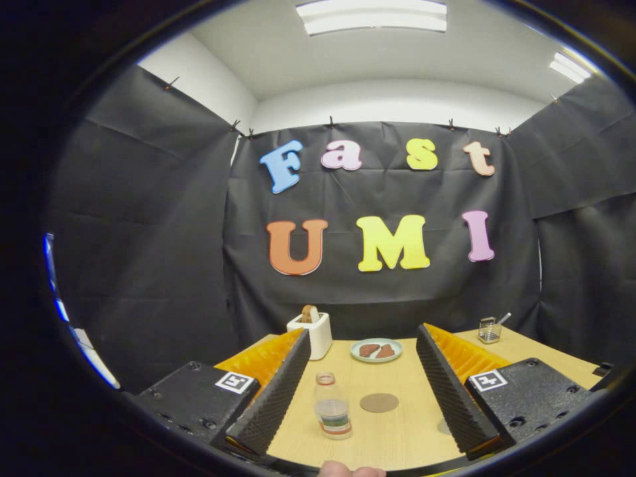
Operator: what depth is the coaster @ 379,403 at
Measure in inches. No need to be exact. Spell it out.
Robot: Fifteen inches
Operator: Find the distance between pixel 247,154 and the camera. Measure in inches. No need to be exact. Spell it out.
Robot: Fifty-two inches
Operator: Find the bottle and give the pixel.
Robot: 332,407
